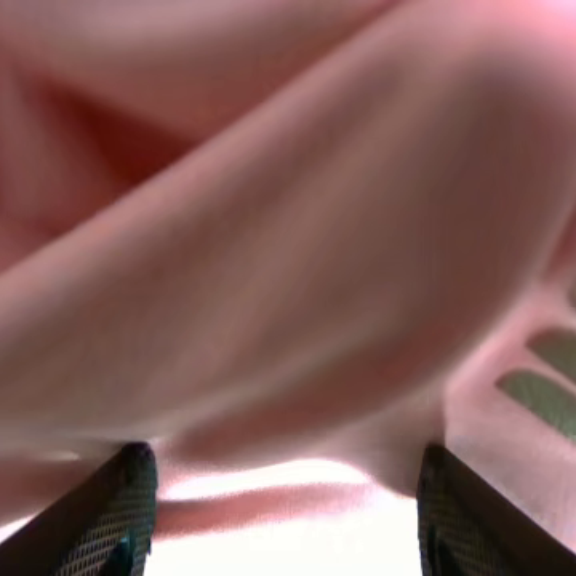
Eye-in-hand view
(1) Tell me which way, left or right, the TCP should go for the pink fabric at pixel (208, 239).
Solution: It's left for the pink fabric.
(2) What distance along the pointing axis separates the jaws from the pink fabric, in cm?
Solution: About 0.6 cm.
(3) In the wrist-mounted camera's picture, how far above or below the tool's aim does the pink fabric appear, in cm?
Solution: It's 4.3 cm up.
